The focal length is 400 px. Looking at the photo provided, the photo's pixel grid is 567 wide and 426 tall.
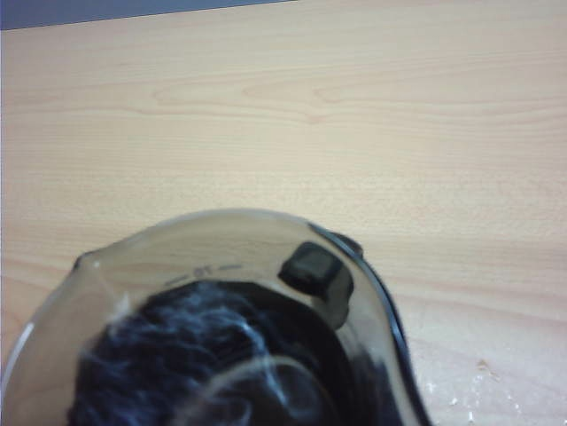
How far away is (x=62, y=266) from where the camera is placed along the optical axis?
17.1 centimetres

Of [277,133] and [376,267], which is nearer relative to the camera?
[376,267]

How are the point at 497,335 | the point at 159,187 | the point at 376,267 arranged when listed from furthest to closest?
the point at 159,187, the point at 376,267, the point at 497,335

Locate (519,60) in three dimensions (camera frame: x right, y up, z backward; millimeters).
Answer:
(144, 94, -252)

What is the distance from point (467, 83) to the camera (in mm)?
239

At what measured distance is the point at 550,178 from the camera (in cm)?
17.0

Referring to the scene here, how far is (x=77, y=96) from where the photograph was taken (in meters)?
0.302

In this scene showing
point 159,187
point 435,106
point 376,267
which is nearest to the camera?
point 376,267

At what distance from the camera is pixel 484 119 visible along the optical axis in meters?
0.210

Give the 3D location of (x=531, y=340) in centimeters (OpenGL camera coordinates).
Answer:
(7.3, -3.8, -12.1)

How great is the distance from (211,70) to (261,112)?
3.33 inches

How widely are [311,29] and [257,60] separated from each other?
0.067m

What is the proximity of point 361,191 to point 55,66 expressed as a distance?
32.4 cm

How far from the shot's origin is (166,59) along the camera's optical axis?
33.4 centimetres

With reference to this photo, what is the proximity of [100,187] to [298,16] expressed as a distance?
255mm

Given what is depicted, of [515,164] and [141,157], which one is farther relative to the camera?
[141,157]

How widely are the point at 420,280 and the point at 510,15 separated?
269mm

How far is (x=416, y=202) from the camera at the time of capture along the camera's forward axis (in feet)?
0.560

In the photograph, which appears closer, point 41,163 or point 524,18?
point 41,163

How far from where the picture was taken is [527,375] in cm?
11.4

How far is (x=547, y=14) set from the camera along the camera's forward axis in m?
0.300

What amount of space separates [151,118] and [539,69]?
9.40 inches

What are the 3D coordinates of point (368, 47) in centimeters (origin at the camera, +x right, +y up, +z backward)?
(5.9, 12.1, -29.8)
